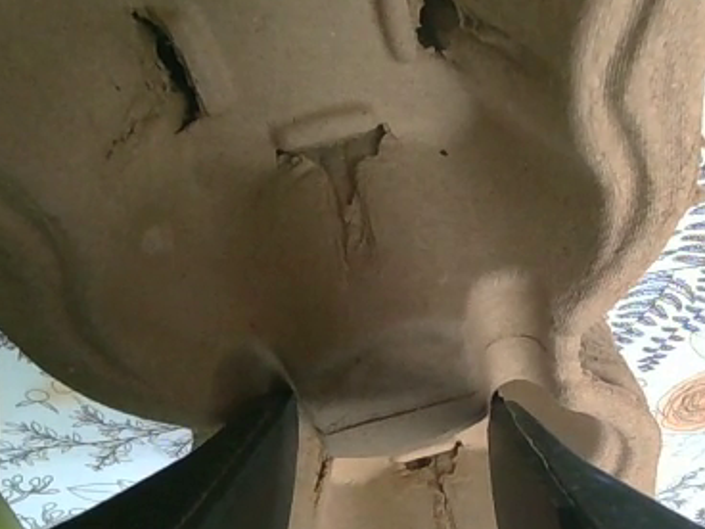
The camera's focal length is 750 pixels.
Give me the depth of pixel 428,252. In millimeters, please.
134 mm or so.
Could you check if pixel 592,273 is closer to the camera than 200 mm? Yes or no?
Yes.
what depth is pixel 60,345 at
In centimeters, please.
11.7 cm or so.
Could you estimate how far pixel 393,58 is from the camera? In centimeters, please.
Roughly 13.7 cm.
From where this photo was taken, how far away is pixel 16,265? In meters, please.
Roughly 0.105 m.
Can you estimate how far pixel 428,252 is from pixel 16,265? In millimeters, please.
roughly 66 mm
